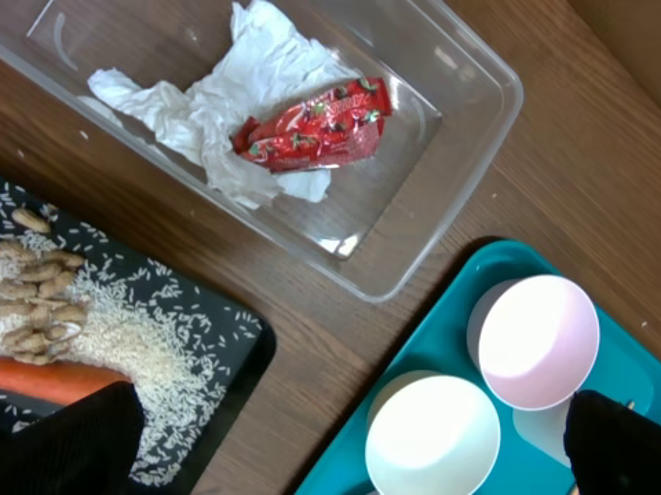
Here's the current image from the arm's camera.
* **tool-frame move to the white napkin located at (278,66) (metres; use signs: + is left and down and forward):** [0.057, -0.048, 0.285]
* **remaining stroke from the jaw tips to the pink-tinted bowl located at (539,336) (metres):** 0.277
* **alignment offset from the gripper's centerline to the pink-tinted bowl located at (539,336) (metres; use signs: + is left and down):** [-0.176, 0.192]
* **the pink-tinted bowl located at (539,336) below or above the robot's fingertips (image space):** above
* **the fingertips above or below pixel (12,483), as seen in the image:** above
